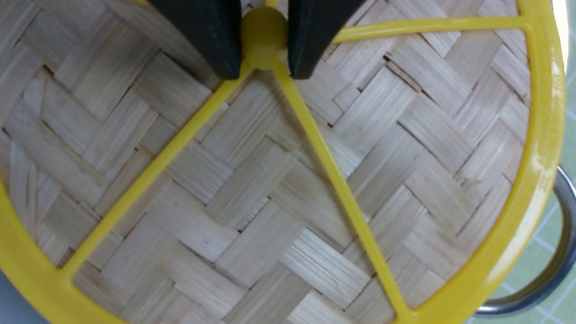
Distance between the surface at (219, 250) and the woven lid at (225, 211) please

About 0.012 meters.

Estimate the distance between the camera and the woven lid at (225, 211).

About 0.117 meters.

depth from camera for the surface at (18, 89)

About 0.115 meters.

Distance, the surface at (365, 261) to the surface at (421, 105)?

About 0.049 meters.

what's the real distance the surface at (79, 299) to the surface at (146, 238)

About 0.027 meters.

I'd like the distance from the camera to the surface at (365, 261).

About 0.120 meters.

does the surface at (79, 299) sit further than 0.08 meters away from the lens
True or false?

True.

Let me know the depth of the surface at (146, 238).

About 0.117 meters.

